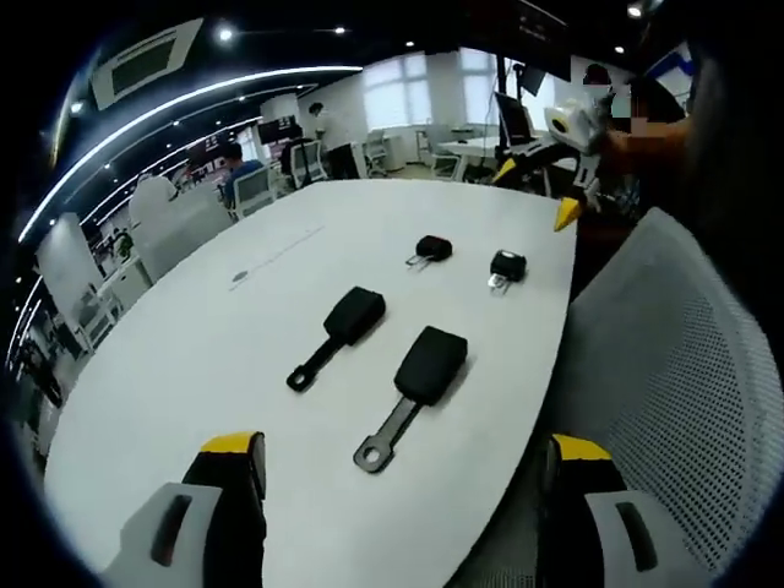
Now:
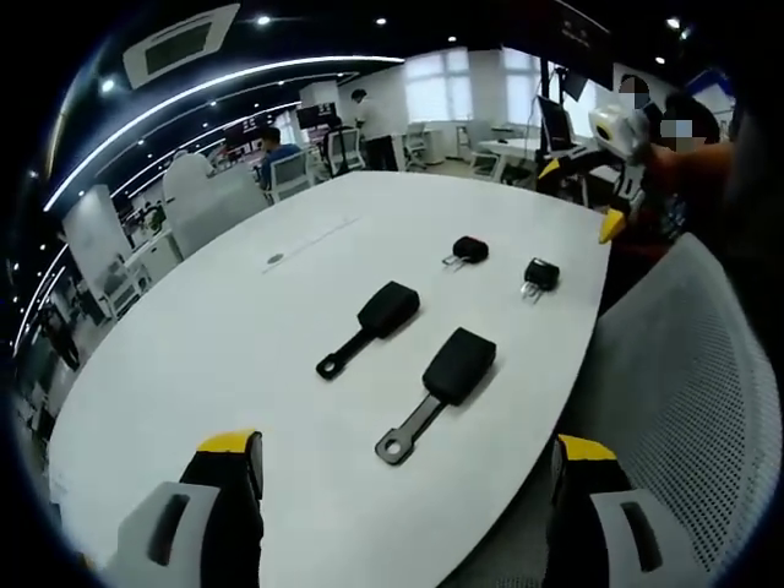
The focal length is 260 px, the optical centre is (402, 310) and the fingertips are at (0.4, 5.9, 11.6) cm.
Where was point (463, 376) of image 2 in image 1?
[436, 375]
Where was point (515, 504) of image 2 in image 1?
[503, 503]
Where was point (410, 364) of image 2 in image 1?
[381, 368]
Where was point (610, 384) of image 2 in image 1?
[588, 368]
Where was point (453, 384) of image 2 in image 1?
[426, 384]
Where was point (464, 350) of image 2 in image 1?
[435, 349]
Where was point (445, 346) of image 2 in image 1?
[414, 346]
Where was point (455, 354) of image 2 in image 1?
[425, 354]
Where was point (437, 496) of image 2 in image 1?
[422, 502]
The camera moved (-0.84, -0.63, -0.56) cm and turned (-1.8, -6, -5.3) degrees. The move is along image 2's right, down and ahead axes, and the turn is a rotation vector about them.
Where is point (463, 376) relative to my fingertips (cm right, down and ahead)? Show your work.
Same point in image 1: (436, 375)
Lens distortion: small
Corrected for the turn = (436, 375) rotated by (1.8, 6, 5.3) degrees = (458, 372)
Disparity in x = 458 - 463 = -5 px, too small to triangulate
Depth ≈ 23.1 cm
Right of the camera ≈ 5.7 cm
Down from the camera ≈ 6.2 cm
Offset = (right, down, depth) - fingertips = (5.7, 6.2, 23.1) - (0.4, 5.9, 11.6) = (5.3, 0.3, 11.5) cm
If I closed now, would that point be between the fingertips? no
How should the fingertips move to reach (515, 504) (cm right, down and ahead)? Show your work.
Same point in image 1: (503, 503)
Lens distortion: too large to triangulate
Depth ≈ 16.1 cm
Right of the camera ≈ 9.6 cm
Down from the camera ≈ 16.6 cm
Offset = (right, down, depth) - fingertips = (9.6, 16.6, 16.1) - (0.4, 5.9, 11.6) = (9.2, 10.7, 4.5) cm
If I closed now, would that point be between the fingertips? no
